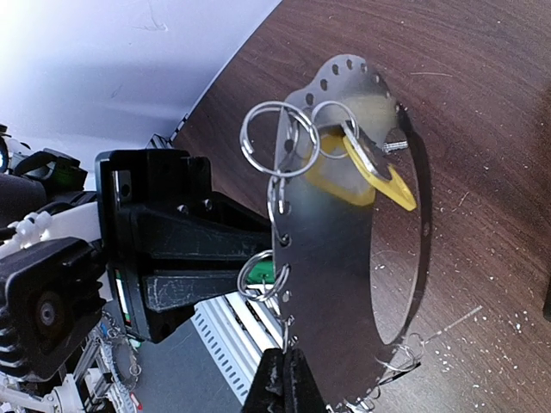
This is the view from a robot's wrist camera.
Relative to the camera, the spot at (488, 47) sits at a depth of 27.2 centimeters.
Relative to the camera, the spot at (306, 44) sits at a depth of 43.6 centimeters.
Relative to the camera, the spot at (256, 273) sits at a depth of 11.7 centimeters.
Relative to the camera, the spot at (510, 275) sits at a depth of 22.6 centimeters.
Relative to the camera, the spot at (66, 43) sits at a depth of 38.0 centimeters.
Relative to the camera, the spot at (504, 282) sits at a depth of 22.9 centimeters.
